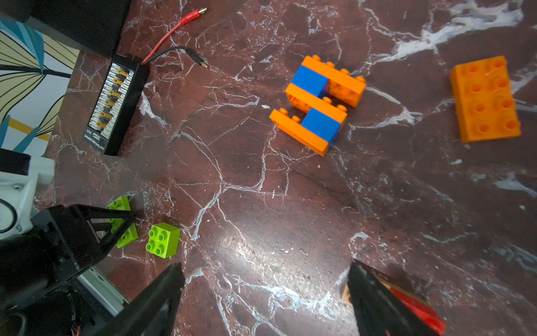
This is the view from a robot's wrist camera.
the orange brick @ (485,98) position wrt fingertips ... Right by 182 millimetres, up by 64 millimetres, forward by 101 millimetres.
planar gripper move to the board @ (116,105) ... Left by 232 millimetres, up by 35 millimetres.
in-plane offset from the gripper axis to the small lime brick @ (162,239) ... Left by 127 millimetres, down by 94 millimetres.
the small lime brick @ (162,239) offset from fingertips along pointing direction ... 107 millimetres.
